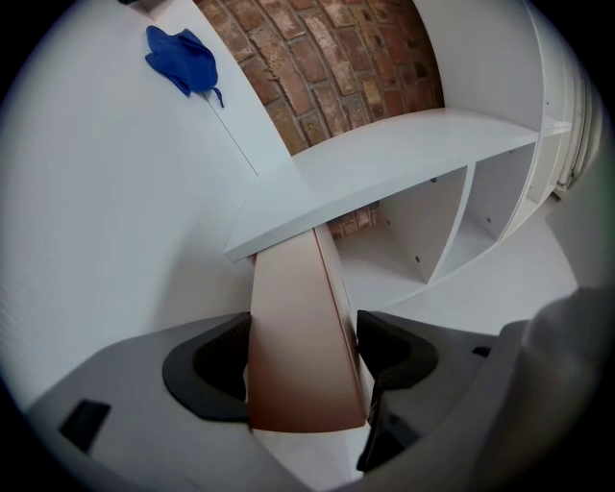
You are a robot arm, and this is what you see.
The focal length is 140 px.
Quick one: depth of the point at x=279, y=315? 7.6cm
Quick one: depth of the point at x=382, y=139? 14.7cm
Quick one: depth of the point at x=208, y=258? 11.0cm
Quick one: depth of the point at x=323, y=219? 10.7cm
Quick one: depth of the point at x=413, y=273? 27.1cm
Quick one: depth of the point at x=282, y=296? 8.3cm
